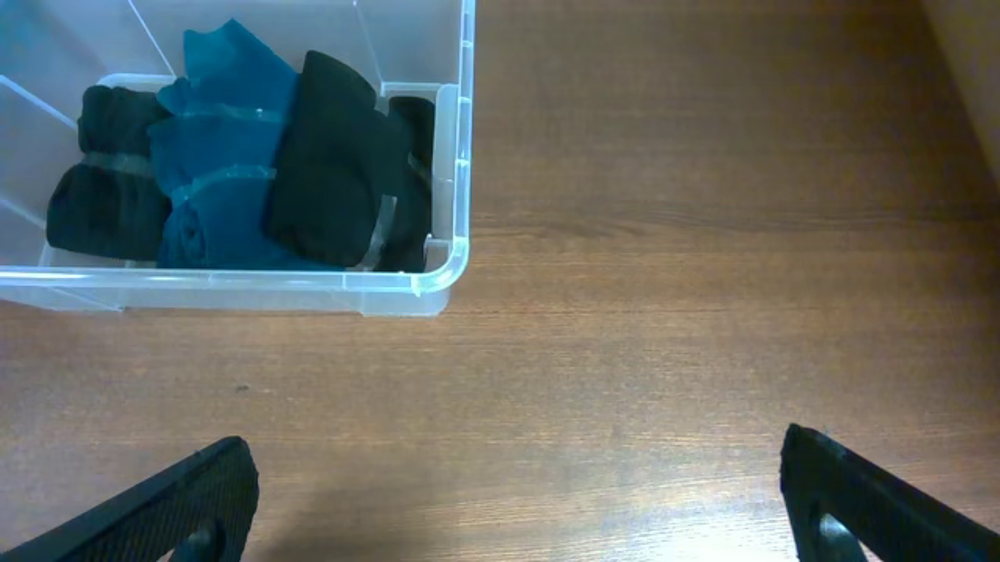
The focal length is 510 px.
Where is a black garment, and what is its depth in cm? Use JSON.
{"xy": [110, 205], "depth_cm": 40.9}
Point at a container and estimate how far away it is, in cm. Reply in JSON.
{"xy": [78, 44], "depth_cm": 45.7}
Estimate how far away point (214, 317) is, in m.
0.431
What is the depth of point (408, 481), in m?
0.394
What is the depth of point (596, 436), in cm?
41.2
